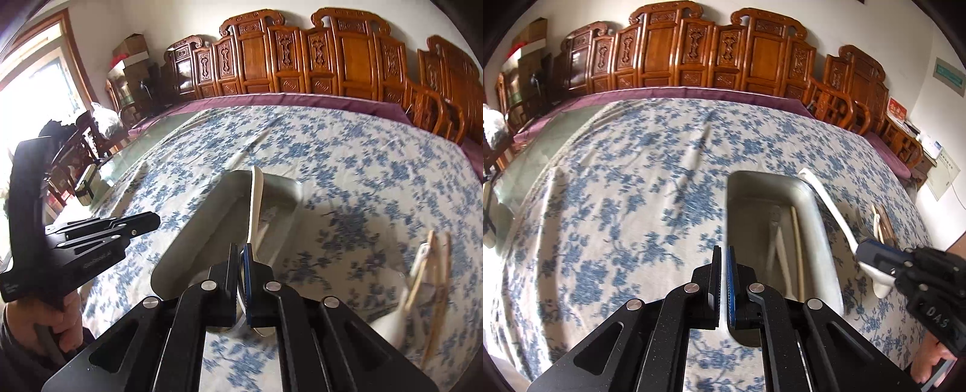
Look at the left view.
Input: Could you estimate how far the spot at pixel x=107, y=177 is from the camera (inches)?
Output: The camera is 21.8in from the spot at pixel x=107, y=177.
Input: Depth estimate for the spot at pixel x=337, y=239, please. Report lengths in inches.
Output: The depth is 8.8in.
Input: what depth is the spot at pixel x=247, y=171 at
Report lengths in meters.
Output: It's 0.276m away.
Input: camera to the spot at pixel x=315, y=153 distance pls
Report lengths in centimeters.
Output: I'd say 35.6cm.
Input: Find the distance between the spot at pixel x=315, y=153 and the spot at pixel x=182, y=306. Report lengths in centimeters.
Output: It's about 37.3cm.
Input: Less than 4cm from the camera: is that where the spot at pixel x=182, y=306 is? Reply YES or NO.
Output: NO
